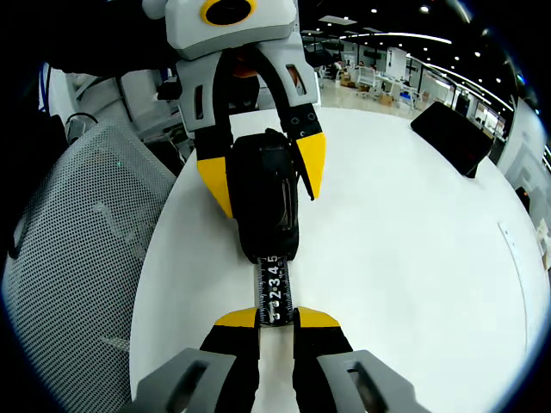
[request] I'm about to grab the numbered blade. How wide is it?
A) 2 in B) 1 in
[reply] B)
